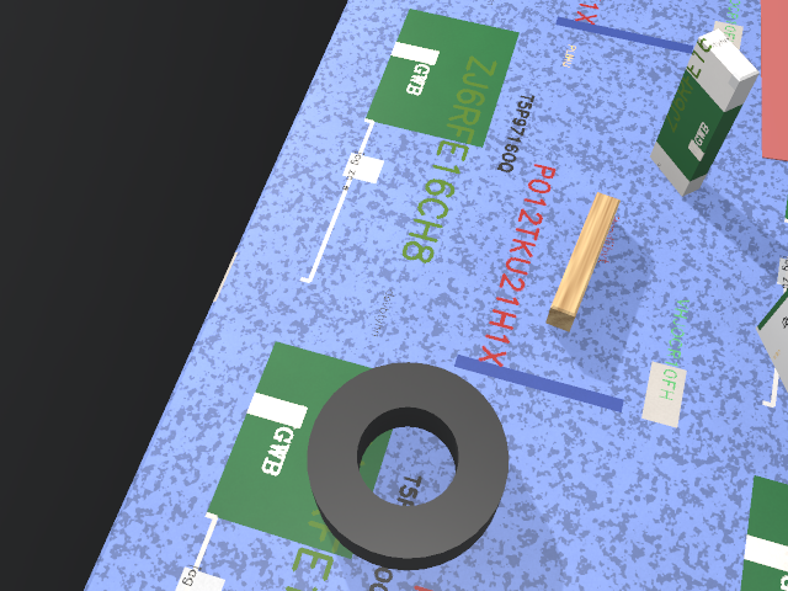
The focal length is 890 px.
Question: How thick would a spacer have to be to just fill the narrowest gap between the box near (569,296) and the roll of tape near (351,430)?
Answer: 4.2 cm

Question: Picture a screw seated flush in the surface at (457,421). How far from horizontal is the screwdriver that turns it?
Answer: 90°

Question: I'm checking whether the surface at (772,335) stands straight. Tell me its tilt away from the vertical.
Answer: 0°

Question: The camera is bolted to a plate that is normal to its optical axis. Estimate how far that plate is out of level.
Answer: 28°

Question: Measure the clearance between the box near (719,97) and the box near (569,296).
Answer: 2.9 cm

